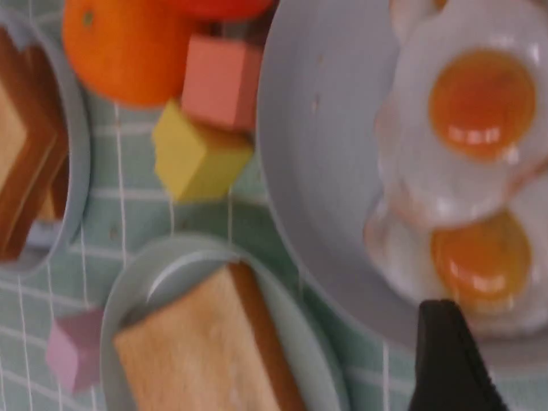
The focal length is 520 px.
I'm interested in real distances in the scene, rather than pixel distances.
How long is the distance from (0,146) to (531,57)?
1.022 ft

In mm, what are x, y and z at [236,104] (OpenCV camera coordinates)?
(-17, -47, 245)

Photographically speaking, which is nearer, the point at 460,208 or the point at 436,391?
the point at 436,391

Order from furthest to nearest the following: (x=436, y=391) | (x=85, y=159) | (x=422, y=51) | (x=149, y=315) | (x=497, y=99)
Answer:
(x=85, y=159), (x=149, y=315), (x=422, y=51), (x=497, y=99), (x=436, y=391)

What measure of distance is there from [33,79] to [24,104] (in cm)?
3.4

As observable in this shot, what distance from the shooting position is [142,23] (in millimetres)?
255

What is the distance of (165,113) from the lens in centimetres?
27.3

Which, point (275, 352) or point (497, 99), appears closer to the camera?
point (497, 99)

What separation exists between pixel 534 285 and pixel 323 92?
12.7 cm

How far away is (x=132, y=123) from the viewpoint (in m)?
0.35

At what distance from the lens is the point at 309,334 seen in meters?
0.25

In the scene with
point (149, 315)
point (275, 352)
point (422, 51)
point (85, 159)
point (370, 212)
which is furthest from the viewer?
point (85, 159)

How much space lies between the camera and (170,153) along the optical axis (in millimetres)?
274

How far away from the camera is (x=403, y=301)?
0.748ft

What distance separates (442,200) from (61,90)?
26.9 cm

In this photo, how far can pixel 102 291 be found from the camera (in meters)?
0.39

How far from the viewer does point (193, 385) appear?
0.29 meters

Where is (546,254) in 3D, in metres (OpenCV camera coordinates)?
(0.102, 0.018, 0.187)

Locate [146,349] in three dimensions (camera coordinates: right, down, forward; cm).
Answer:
(-7.5, 8.5, 31.5)

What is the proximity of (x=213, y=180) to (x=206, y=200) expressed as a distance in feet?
0.11

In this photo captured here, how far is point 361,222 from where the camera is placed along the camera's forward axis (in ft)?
0.79

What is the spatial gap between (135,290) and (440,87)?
0.758 ft

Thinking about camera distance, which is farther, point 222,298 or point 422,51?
point 222,298
